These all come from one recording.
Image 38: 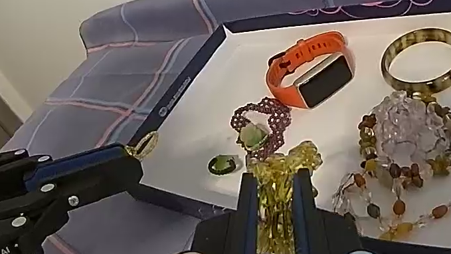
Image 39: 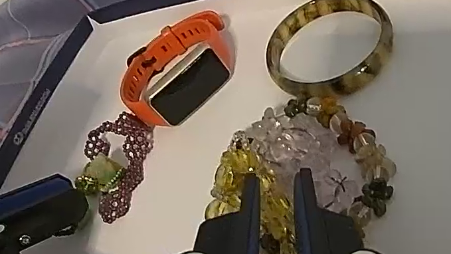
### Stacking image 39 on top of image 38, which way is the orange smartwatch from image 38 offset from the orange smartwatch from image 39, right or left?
Right

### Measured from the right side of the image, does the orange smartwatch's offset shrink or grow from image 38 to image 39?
Grow

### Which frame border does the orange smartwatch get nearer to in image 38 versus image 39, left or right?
Right

